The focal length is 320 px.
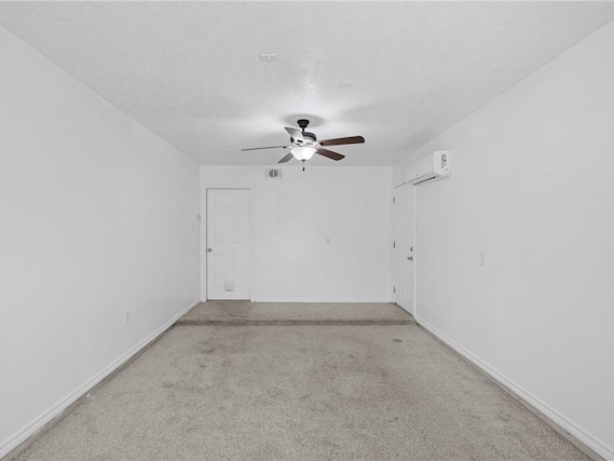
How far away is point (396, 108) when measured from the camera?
9.61 ft

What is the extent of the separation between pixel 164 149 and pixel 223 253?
7.04ft

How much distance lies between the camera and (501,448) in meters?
1.92

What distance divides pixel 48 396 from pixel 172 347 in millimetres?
1482

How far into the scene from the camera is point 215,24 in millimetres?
1682

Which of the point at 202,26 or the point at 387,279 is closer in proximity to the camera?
the point at 202,26

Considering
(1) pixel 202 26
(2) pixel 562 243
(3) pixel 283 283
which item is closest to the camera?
(1) pixel 202 26

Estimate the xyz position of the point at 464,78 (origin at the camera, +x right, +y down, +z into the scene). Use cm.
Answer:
(115, -111, 237)

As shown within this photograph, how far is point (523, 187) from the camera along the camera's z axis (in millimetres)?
2399

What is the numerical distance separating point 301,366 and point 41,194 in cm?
247

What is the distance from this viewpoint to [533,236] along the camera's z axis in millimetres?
2305

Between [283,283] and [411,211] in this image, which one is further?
[283,283]

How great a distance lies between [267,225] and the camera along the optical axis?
5447 mm

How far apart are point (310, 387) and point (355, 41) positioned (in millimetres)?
2518

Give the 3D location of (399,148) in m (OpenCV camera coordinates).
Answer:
(1.25, -1.11, 4.35)

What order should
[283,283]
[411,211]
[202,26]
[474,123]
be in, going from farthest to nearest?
[283,283] > [411,211] > [474,123] > [202,26]

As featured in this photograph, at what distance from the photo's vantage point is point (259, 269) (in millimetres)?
5433

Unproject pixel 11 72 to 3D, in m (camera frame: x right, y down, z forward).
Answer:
(-1.69, -0.90, 1.73)

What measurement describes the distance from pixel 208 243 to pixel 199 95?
329 centimetres

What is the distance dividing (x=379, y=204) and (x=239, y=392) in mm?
3923

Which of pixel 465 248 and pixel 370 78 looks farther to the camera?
pixel 465 248

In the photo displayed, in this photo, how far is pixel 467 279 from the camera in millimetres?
3132

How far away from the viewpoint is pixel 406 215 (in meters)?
4.79
